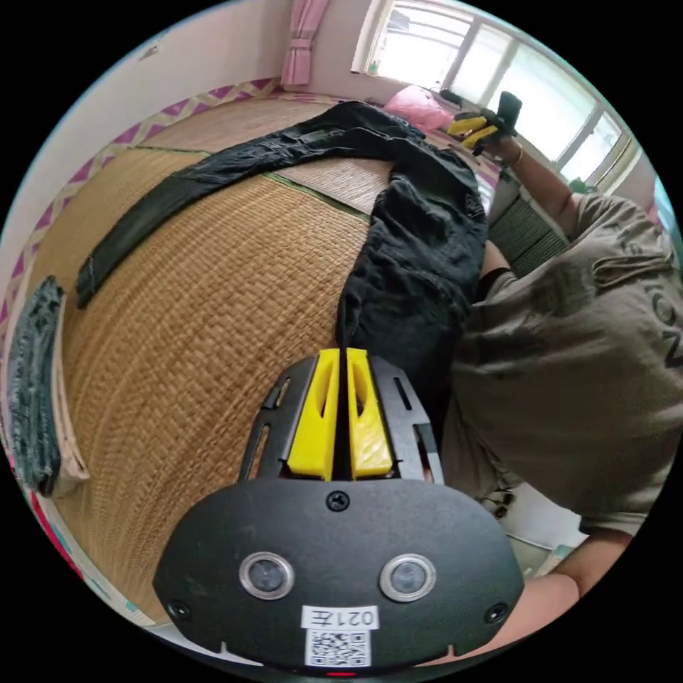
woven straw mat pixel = <199, 306>
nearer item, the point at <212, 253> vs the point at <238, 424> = point at <238, 424>
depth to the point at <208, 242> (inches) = 9
